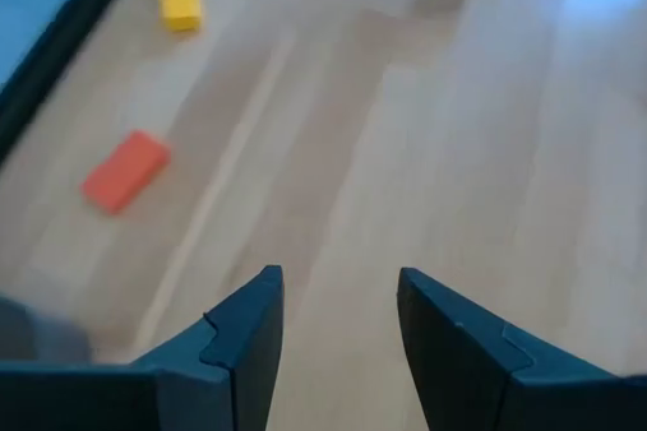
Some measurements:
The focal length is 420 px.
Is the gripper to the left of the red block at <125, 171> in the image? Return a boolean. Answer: False
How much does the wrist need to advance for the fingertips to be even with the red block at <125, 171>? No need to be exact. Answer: Something like 19 cm.
